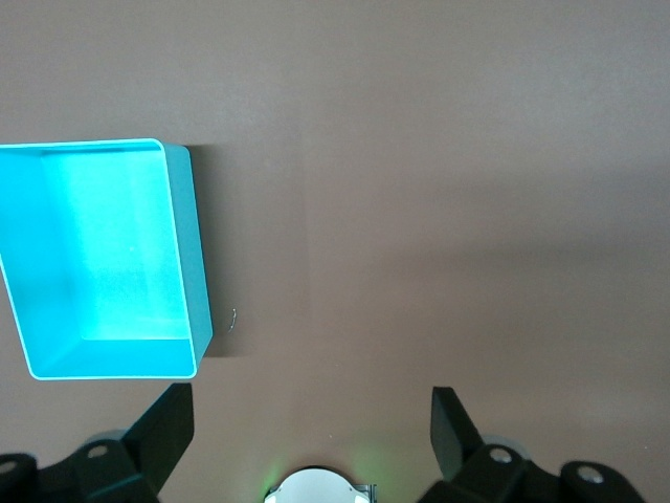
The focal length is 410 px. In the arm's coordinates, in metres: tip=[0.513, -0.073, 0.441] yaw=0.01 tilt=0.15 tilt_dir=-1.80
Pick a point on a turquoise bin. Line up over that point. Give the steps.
Turquoise bin: pixel (188, 262)
Going straight down, the gripper lands at: (341, 229)
Error right in the image ≈ -0.209 m
Error up in the image ≈ -0.034 m
Image right, in the arm's axes = (cos(yaw), sin(yaw)) = (cos(0.01), sin(0.01)) = (1.000, 0.010)
Image up, in the arm's axes = (-sin(yaw), cos(yaw)) = (-0.010, 1.000)
Move = error right × image right + error up × image up = -0.209 × (1.000, 0.010) + (-0.034) × (-0.010, 1.000) = (-0.209, -0.036) m
New position = tip + move = (0.513, -0.073) + (-0.209, -0.036) = (0.304, -0.109) m
Length of the move = √((-0.209)² + (-0.036)²) = 0.212 m
Lined up before the move (within 0.02 m)? 0.212 ≥ 0.02, so no
